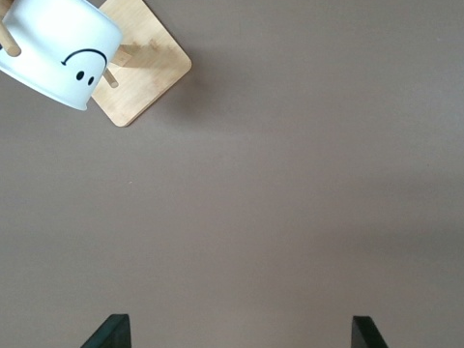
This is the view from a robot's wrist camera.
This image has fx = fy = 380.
### How far do you have to raise or lower the gripper, in its own frame, to point straight at the white cup in meters?
0.180 meters up

### For alignment with the white cup, what lateral step should the arm take in meters?
0.161 meters to the left

### depth of the white cup
(Unit: meters)
~0.321 meters

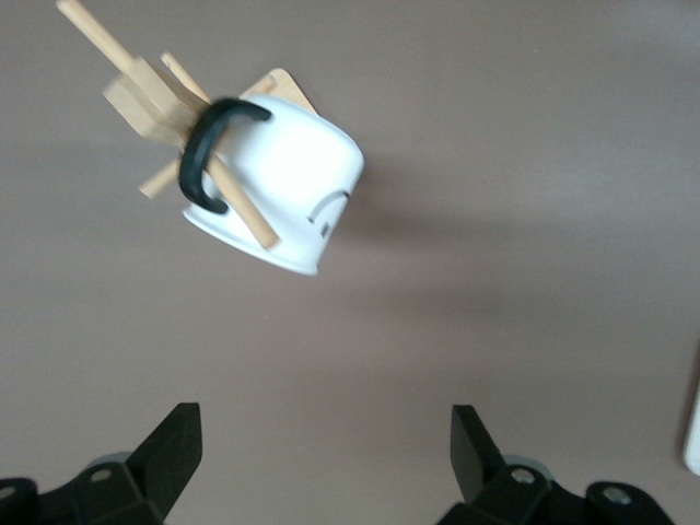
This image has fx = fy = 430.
### How far do you have to raise or lower the gripper, in its own frame, to point straight at the black curved handle in meters?
0.130 meters up

### For alignment with the white cup, what lateral step should the arm take in meters?
0.023 meters to the left

### depth of the black curved handle
(Unit: meters)
~0.219 meters

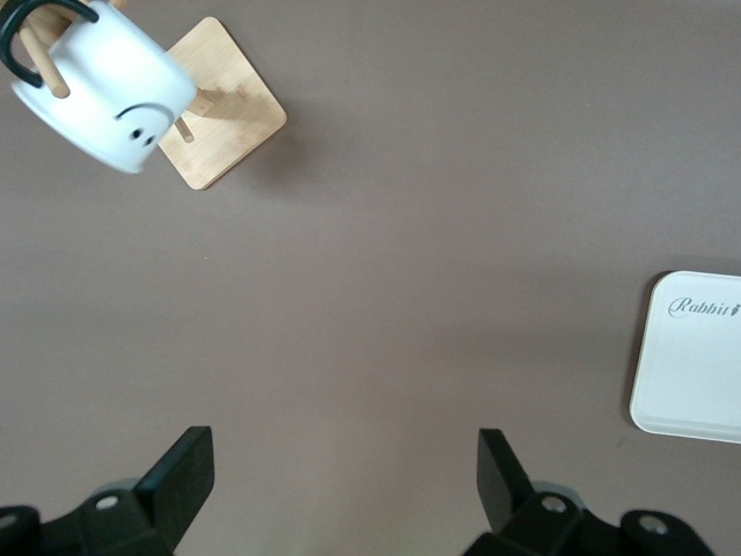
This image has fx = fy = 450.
### How far do you have to raise or lower the gripper, in its own frame, to point straight at the white cup in meters?
0.183 meters up

### For alignment with the white cup, what lateral step should the arm take in meters?
0.163 meters to the left

### depth of the white cup
(Unit: meters)
~0.315 meters

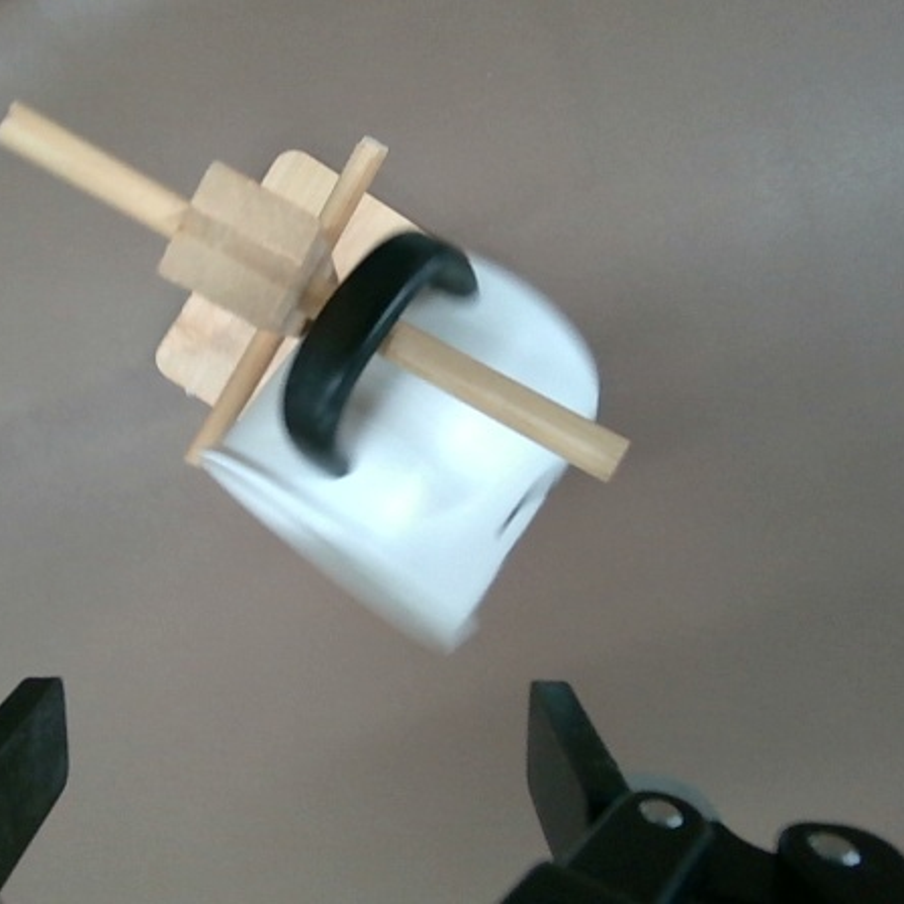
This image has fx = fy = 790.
### How far do you have to raise or lower the gripper, in its own frame, to point straight at the black curved handle in meters?
0.088 meters up

### For alignment with the white cup, what lateral step should the arm take in meters?
0.029 meters to the right

### depth of the black curved handle
(Unit: meters)
~0.174 meters

